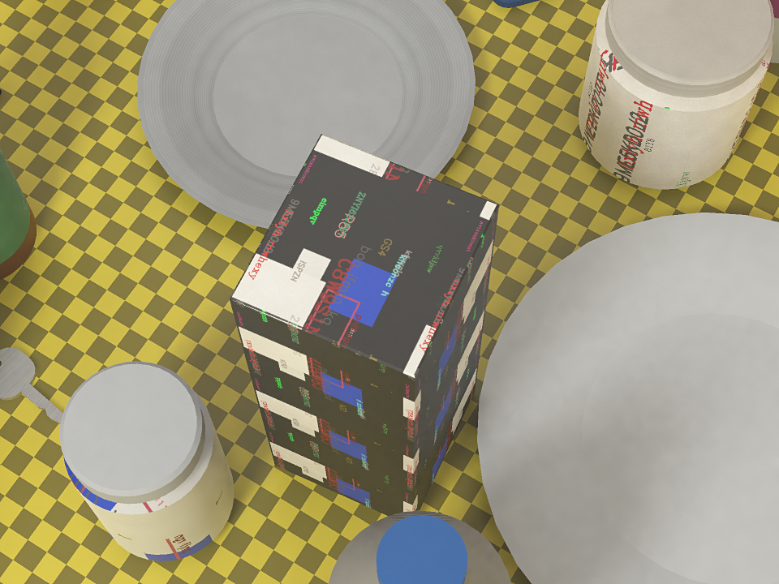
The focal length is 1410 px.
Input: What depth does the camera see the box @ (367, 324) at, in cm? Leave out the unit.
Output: 50.9
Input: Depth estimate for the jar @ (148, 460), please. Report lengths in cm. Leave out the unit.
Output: 58.7
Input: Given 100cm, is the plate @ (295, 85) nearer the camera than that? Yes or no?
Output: yes
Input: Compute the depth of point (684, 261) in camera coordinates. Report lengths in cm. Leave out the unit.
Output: 72.9
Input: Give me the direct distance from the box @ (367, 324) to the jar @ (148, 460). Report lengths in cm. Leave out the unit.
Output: 13.4
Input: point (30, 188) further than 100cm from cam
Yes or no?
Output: no
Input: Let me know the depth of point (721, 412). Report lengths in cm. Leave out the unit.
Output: 70.3
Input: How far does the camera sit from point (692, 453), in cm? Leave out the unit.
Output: 69.4
